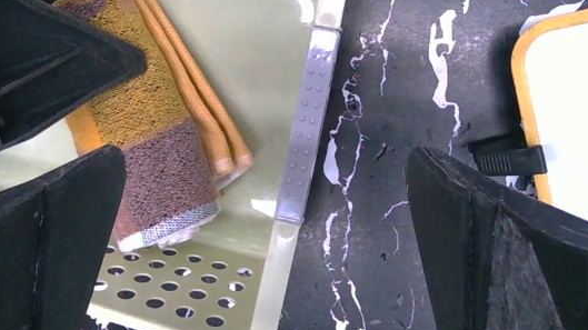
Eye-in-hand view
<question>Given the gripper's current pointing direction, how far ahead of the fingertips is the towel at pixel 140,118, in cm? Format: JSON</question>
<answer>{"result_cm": 6.3}</answer>
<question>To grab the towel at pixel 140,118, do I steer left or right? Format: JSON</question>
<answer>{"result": "left"}</answer>
